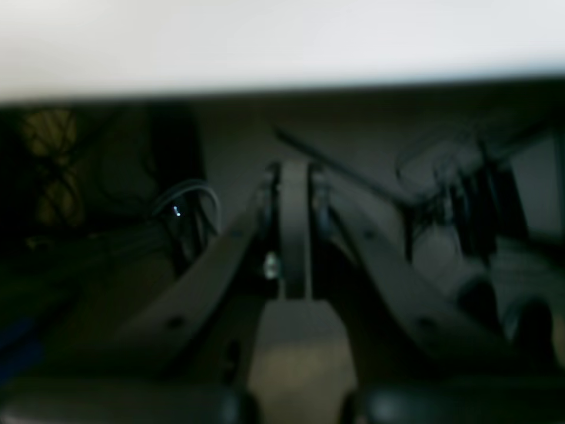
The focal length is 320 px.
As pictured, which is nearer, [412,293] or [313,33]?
[412,293]

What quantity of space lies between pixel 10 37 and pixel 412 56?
0.183 metres

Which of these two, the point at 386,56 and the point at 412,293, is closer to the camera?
the point at 412,293

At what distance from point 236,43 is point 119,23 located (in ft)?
0.169

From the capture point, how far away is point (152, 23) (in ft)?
0.488

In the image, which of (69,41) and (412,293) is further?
(69,41)

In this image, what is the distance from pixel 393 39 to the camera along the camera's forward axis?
6.05 inches

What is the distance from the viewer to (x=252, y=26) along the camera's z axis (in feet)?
0.495

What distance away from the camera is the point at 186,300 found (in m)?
0.064

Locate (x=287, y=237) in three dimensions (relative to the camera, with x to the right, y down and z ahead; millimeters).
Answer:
(2, 7, 92)

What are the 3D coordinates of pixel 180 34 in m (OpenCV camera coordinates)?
(-0.046, -0.081, 0.150)

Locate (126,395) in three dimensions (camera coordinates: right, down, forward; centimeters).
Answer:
(-1.8, 2.1, 3.8)

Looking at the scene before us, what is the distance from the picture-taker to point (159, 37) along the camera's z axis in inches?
5.88

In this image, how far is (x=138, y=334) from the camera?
5.5 cm

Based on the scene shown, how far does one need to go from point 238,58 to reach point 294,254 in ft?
0.343

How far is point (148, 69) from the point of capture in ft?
0.492

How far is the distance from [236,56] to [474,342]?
0.147 m

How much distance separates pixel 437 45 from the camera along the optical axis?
15.5cm

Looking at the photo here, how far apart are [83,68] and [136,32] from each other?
0.028m

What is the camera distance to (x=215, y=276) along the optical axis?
0.229 ft

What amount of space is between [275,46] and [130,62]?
6.6 cm
